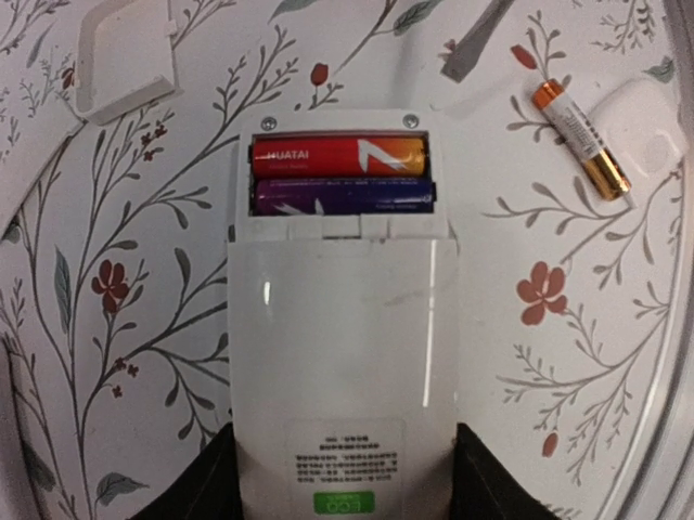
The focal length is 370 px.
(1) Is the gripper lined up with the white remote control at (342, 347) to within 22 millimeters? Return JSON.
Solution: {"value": false}
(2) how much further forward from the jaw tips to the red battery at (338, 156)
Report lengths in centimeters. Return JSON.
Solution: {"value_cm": 3}
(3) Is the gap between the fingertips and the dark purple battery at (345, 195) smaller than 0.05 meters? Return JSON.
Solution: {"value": false}
